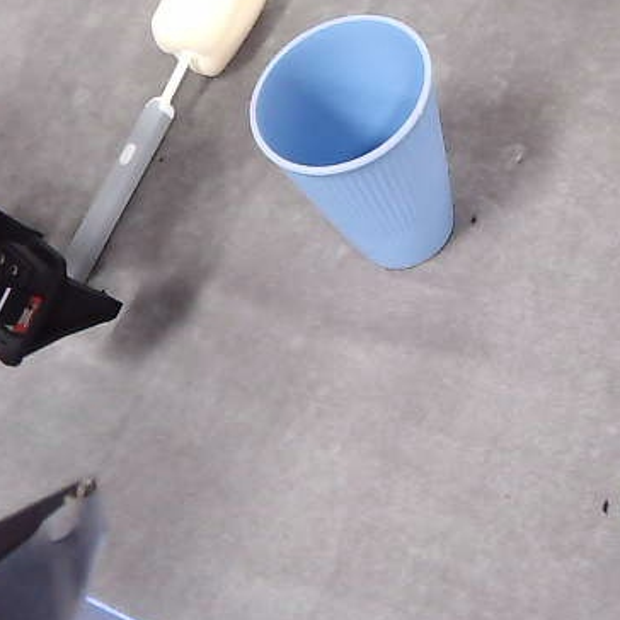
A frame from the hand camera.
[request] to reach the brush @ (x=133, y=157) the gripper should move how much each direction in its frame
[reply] Left: 15.2 cm, up: 1.1 cm and forward: 38.4 cm.
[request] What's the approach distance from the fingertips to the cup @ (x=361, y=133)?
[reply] 30.2 cm.
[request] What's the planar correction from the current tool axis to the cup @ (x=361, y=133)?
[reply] Left: 0.6 cm and up: 3.4 cm.
